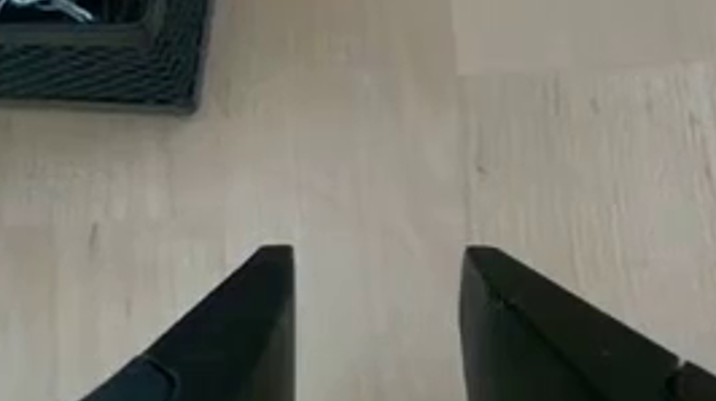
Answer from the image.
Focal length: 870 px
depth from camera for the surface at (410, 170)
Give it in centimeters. 17.1 cm.
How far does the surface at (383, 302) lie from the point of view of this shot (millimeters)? Roughly 163 mm.
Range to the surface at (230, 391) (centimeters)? Roughly 6.8 cm.
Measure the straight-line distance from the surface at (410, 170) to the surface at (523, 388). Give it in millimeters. Best guess: 89 mm.
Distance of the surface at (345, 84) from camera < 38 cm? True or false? true
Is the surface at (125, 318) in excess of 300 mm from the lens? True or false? false
